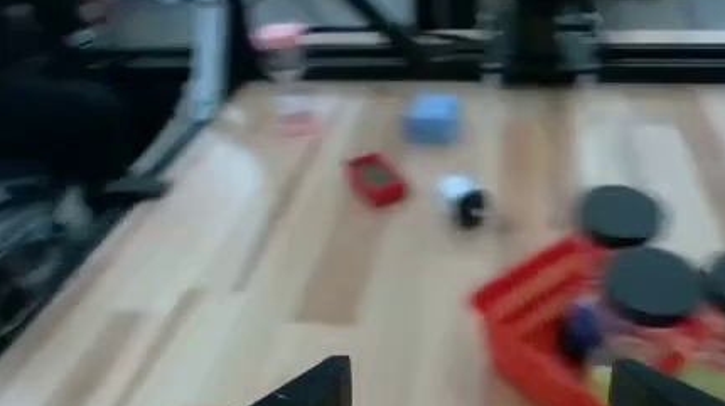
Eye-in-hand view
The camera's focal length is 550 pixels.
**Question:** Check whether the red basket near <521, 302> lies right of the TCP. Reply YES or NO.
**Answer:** YES

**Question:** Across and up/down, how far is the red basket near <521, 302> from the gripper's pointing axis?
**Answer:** right by 4.4cm; down by 6.8cm

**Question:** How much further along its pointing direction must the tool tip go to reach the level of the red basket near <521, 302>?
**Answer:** 20.7cm

